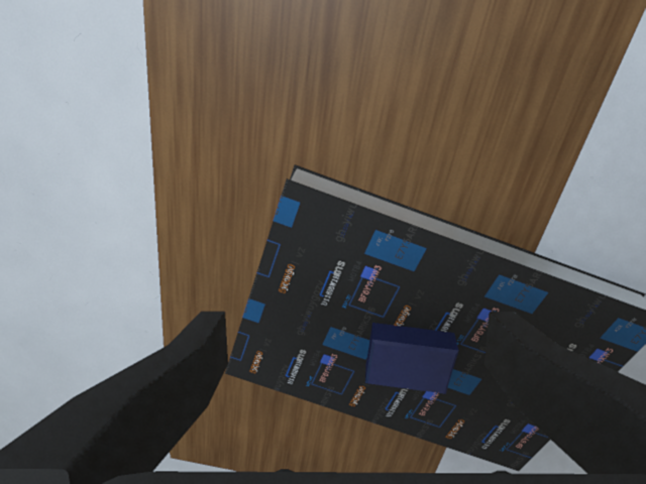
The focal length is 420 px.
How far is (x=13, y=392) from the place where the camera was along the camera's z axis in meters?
0.347

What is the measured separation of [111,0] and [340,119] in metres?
0.122

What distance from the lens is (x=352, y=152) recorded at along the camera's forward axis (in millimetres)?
219

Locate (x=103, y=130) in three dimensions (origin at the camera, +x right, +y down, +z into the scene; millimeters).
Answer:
(-120, -61, 229)

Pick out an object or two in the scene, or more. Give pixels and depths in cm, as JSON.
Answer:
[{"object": "block", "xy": [411, 358], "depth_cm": 22.7}, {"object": "book", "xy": [417, 281], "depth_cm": 22.4}]

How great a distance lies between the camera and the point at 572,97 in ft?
0.639

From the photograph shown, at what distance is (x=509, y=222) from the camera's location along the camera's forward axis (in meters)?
0.227

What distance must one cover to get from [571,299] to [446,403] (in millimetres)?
100

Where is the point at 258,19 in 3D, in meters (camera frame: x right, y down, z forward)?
(-0.030, -0.103, 0.194)

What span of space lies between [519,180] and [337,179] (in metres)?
0.094

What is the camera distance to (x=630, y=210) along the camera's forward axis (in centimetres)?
21.7

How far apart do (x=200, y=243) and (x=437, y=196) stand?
0.468ft

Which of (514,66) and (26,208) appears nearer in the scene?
(514,66)

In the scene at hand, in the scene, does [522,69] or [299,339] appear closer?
[522,69]

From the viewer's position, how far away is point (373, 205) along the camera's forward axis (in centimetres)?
21.8

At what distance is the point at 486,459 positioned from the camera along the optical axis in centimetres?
28.4

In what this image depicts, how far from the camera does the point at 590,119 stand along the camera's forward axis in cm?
19.8

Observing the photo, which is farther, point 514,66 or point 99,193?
point 99,193
